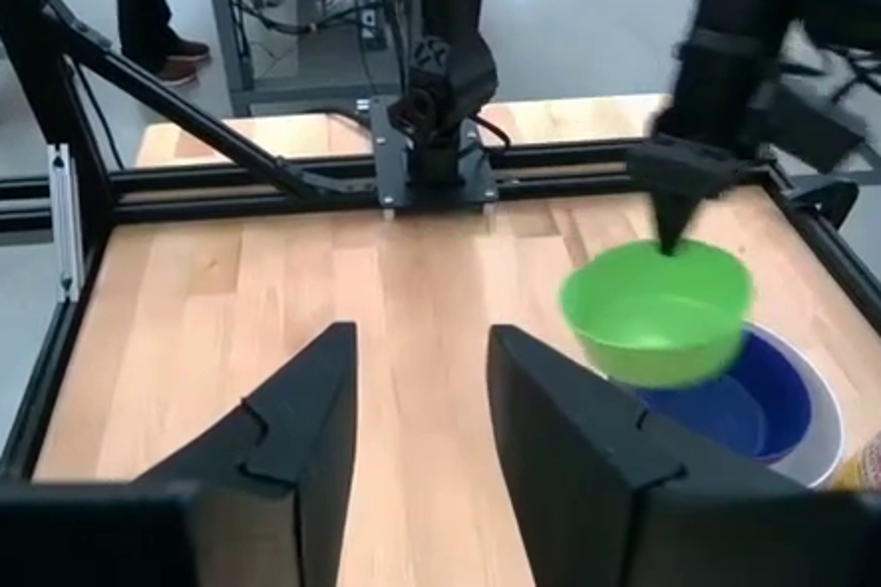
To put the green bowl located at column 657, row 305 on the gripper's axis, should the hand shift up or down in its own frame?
Down.
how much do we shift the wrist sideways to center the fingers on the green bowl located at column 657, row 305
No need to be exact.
20 cm to the right.
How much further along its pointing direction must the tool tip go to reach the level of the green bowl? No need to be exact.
About 33 cm.
